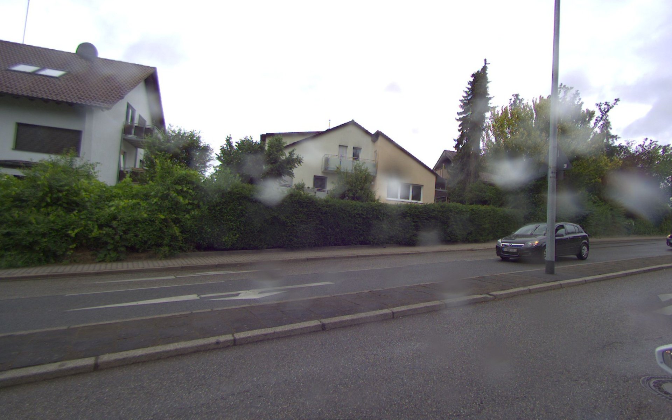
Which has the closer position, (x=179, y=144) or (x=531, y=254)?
(x=531, y=254)

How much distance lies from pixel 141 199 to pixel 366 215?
9.73 m

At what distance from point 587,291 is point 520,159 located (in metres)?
22.3

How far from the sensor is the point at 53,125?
18.0 meters

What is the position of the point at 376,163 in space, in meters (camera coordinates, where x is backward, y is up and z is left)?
(-28.68, 3.91, -3.11)

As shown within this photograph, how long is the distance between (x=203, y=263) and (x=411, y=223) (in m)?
11.1

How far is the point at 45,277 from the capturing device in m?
9.09

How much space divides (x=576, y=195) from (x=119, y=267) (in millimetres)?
32832

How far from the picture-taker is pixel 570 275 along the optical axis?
8.18 m

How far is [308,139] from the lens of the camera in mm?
28979

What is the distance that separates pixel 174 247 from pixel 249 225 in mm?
2865

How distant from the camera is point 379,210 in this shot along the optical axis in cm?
1754

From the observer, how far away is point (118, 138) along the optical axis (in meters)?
22.0

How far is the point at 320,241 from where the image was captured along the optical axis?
15827 mm

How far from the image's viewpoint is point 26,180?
1149 centimetres

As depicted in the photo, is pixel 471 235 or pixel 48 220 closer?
pixel 48 220

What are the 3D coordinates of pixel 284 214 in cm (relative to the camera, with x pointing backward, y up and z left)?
(-1478, -6, 231)

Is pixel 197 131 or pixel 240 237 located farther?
pixel 197 131

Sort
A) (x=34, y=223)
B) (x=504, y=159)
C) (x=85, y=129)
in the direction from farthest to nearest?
(x=504, y=159) → (x=85, y=129) → (x=34, y=223)

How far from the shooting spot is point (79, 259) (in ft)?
36.1

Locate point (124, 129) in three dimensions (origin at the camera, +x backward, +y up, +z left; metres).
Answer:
(-22.13, 5.14, 13.75)

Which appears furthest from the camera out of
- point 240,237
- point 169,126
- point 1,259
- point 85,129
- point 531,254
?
point 85,129

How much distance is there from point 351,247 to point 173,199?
7680mm
